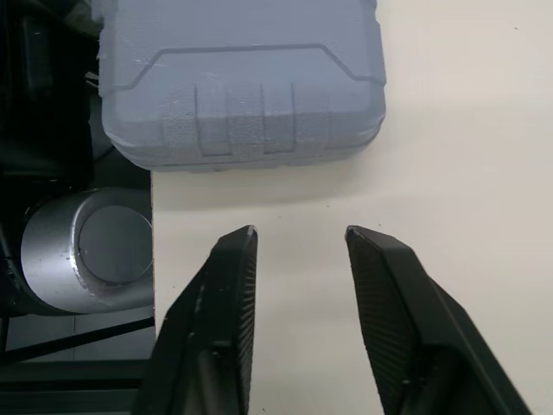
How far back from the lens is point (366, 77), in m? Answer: ~0.133 meters
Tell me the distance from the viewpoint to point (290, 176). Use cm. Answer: ~18.4 centimeters
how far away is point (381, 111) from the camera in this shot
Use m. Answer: ~0.137 meters
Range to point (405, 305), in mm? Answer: ~61 millimeters
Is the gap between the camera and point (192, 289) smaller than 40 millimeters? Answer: no
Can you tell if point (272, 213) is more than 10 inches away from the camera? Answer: no
